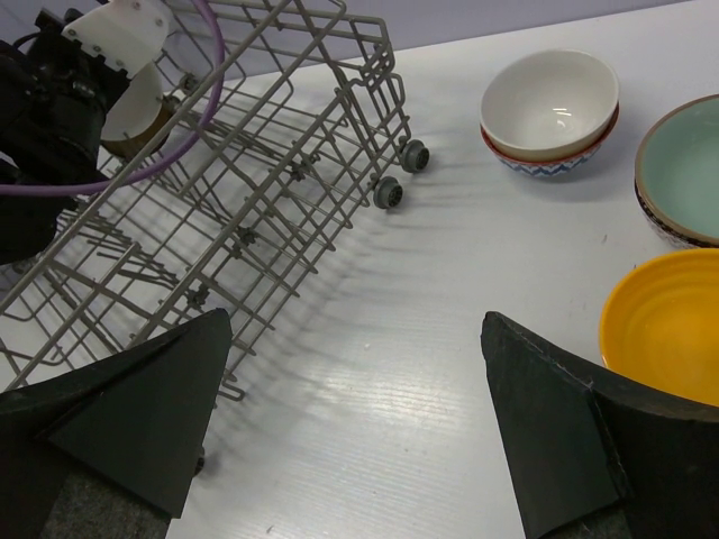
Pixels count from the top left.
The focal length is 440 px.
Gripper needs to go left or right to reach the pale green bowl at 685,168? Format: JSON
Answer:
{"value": "right"}
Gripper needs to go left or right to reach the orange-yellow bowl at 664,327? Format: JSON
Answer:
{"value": "right"}
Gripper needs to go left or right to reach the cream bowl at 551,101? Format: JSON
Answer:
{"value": "right"}
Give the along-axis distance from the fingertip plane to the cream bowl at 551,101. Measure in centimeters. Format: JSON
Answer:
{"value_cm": 31.6}
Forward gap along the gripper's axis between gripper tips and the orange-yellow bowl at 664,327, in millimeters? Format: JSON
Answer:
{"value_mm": 80}
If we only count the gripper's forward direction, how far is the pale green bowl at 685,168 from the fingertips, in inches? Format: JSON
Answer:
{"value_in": 7.7}
